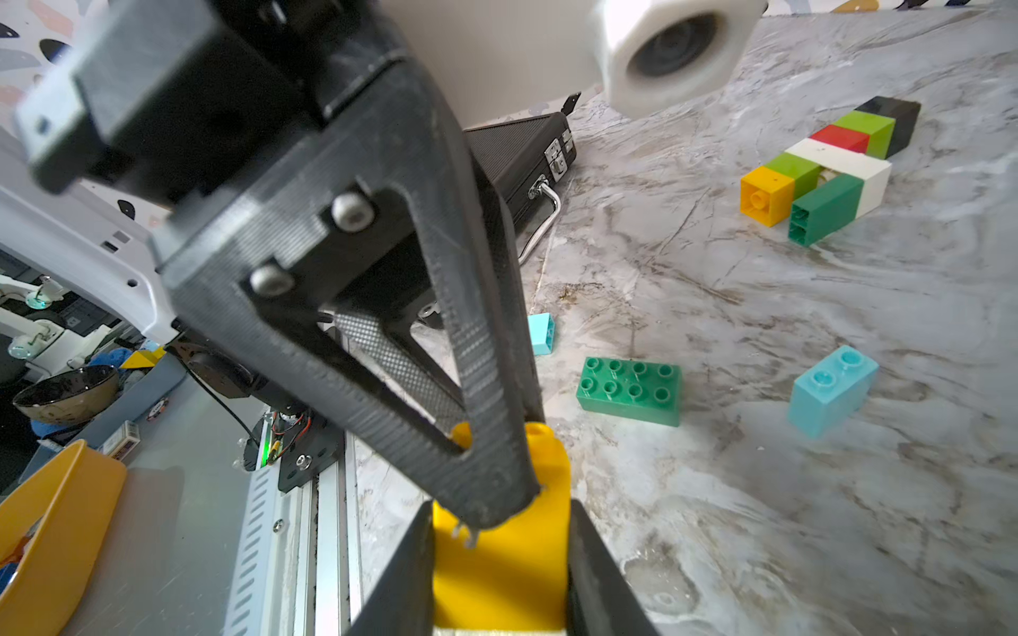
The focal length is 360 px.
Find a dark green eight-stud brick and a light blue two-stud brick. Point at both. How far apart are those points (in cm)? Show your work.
Dark green eight-stud brick: pixel (631, 391), depth ~ 23.6 cm
Light blue two-stud brick: pixel (834, 388), depth ~ 17.2 cm
Gap across the image ~ 7.6 cm
Depth gap = 23.6 - 17.2 = 6.4 cm
Distance = sqrt(gap across the image**2 + depth gap**2) = sqrt(7.6**2 + 6.4**2) = 9.9 cm
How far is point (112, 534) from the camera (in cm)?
43.3
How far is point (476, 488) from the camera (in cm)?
7.0
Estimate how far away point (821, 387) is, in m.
0.174
